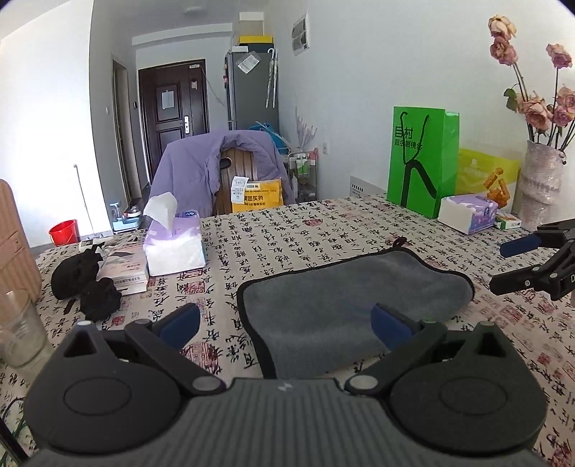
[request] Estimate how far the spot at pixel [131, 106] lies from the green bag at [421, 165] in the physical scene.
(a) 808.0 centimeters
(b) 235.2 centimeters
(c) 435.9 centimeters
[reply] c
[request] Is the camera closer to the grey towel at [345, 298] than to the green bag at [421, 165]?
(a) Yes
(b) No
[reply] a
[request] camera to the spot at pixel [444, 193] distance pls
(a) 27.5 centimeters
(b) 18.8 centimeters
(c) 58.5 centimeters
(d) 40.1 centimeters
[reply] c
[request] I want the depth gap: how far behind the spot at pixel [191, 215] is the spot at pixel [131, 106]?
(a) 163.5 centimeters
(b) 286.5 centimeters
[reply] b
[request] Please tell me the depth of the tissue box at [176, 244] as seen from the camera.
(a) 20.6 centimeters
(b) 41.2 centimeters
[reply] b
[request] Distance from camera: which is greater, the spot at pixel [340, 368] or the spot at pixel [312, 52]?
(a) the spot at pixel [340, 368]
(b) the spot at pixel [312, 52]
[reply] b
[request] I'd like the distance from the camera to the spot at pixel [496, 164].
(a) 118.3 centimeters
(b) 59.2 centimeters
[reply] b
